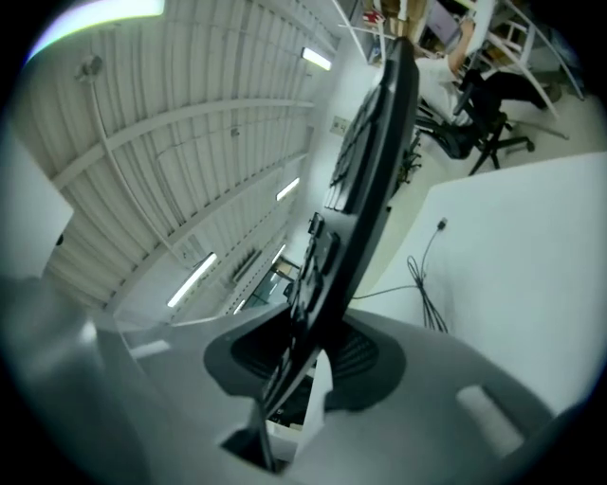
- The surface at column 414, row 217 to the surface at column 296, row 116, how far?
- 3.251 m
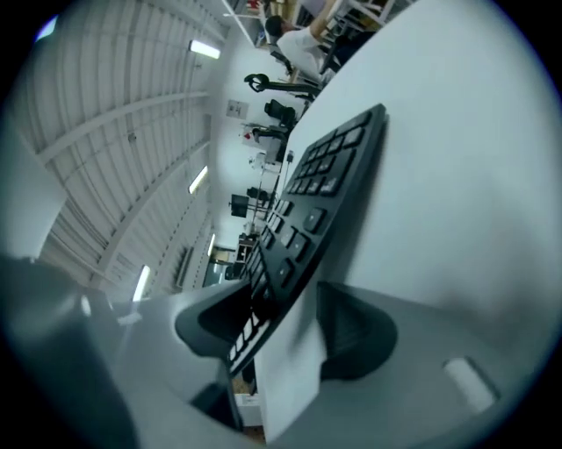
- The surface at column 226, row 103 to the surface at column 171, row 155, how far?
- 1.886 m
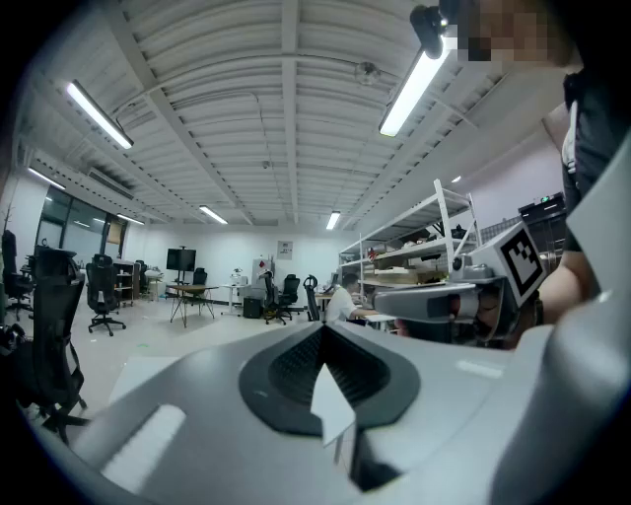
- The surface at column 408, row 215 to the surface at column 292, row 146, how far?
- 1.626 m
